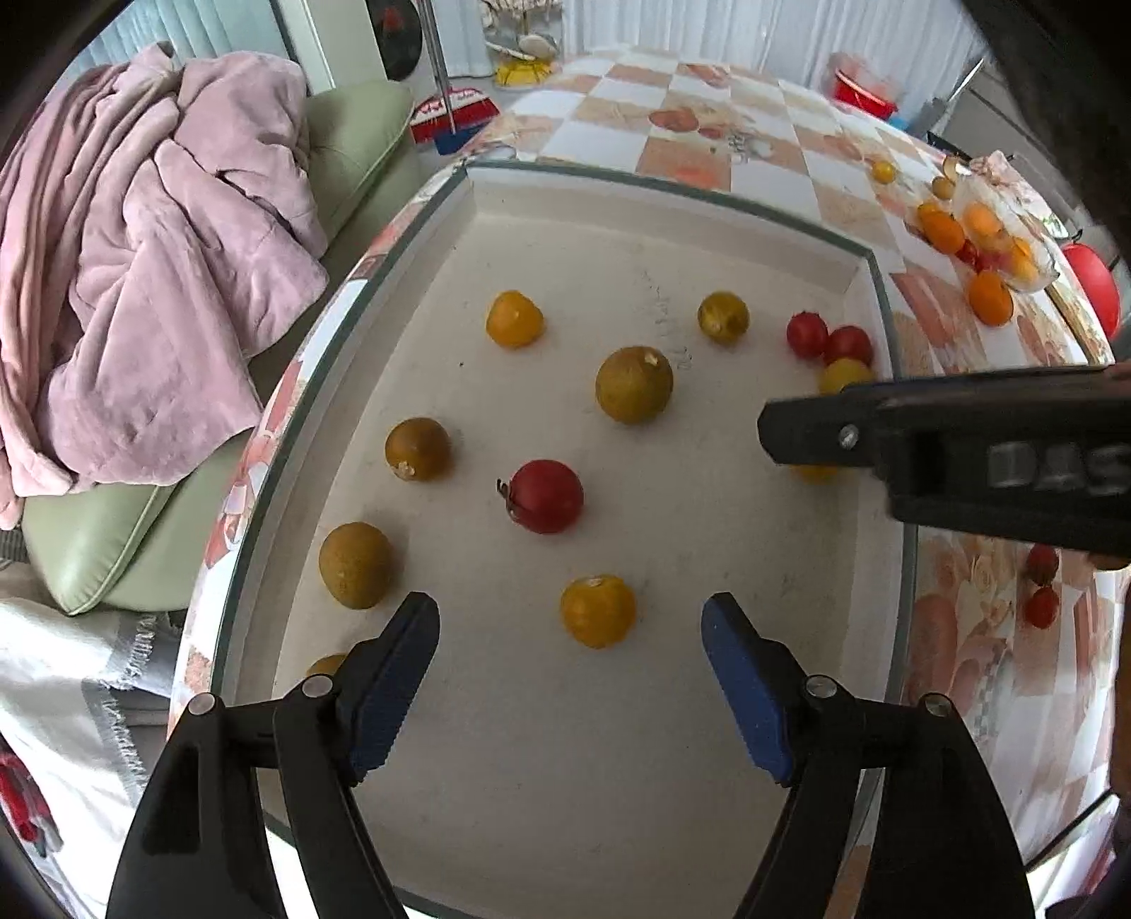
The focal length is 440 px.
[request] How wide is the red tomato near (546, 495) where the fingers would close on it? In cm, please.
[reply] The red tomato near (546, 495): about 2.4 centimetres.
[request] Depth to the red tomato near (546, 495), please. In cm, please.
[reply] 12.8 centimetres or so.
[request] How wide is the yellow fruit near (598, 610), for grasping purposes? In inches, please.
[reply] Something like 0.9 inches.
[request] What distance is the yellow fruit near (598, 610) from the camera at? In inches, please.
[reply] Estimated at 4.7 inches.
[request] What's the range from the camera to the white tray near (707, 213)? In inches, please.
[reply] Its depth is about 6.8 inches.
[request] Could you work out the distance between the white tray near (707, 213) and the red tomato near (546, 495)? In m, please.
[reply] 0.157 metres or so.
